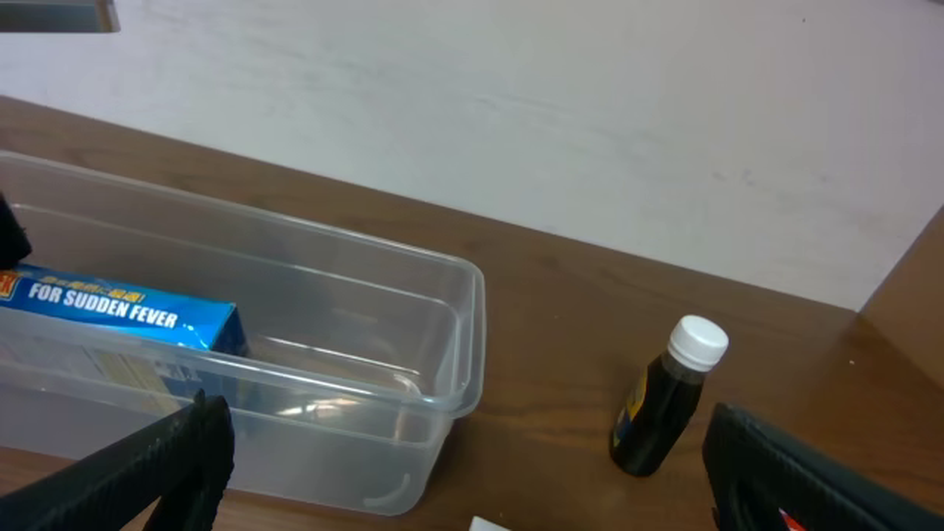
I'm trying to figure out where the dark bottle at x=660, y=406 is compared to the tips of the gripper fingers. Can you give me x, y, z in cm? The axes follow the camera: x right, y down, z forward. 11.9, 5.4, 20.0
